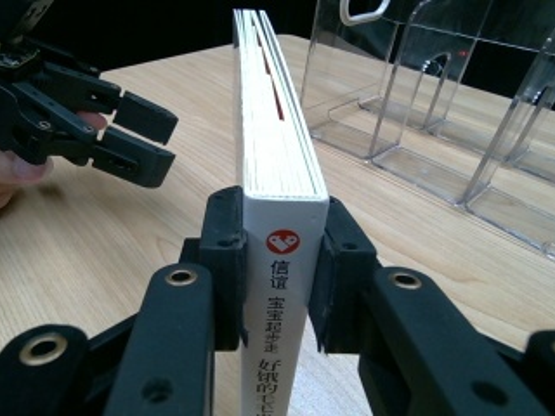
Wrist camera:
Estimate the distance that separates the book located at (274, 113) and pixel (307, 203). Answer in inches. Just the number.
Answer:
1.4
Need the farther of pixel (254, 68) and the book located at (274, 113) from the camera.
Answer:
pixel (254, 68)
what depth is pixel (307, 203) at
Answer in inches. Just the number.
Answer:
3.0
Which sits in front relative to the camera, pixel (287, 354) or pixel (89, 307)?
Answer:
pixel (287, 354)
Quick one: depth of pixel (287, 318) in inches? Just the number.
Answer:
3.6
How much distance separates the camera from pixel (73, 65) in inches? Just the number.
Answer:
9.1
